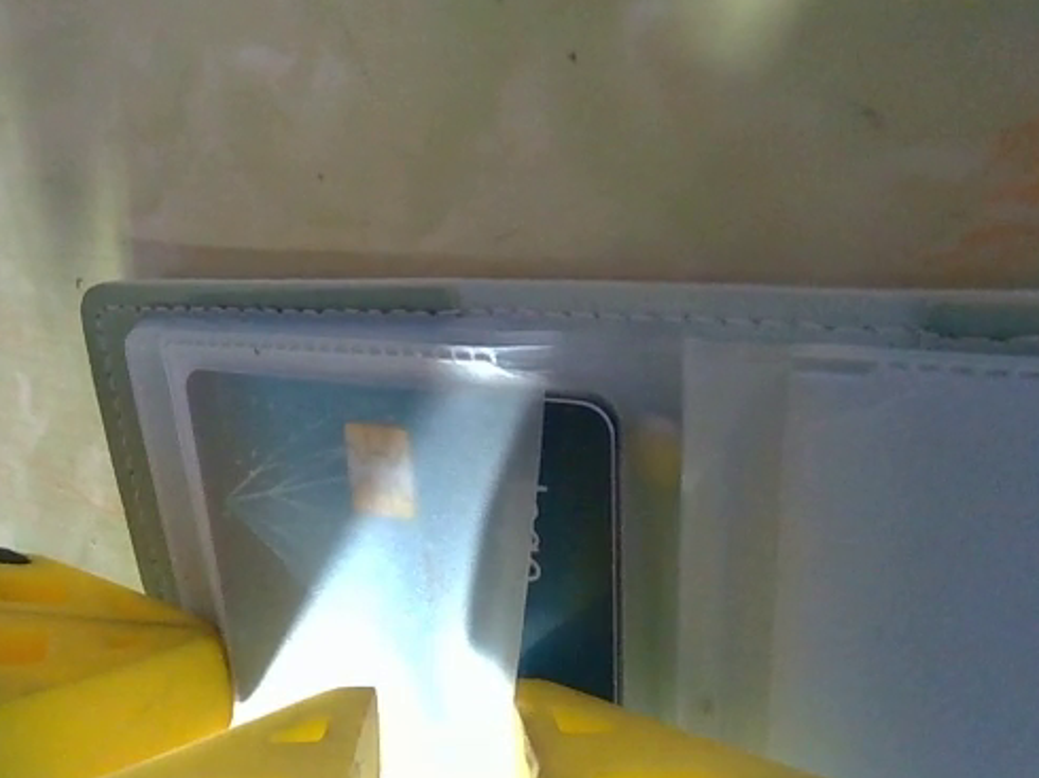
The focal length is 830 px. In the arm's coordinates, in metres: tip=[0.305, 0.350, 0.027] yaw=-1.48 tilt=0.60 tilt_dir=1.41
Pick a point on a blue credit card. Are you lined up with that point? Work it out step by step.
Blue credit card: at (571, 647)
Going straight down, the gripper lands at: (468, 697)
Gap right in the image ~ 0.012 m
Gap up in the image ~ 0.011 m
Image right, in the arm's axes = (cos(yaw), sin(yaw)) = (cos(-1.48), sin(-1.48)) = (0.091, -0.996)
Image up, in the arm's axes = (-sin(yaw), cos(yaw)) = (0.996, 0.091)
Move = gap right * image right + gap up * image up = 0.012 * (0.091, -0.996) + 0.011 * (0.996, 0.091) = (0.012, -0.011) m
Target = tip + move = (0.305, 0.350) + (0.012, -0.011) = (0.317, 0.339) m
Distance to move = sqrt(0.012**2 + (-0.011)**2) = 0.016 m
Lined up (within 0.02 m)? 0.016 < 0.02, so yes
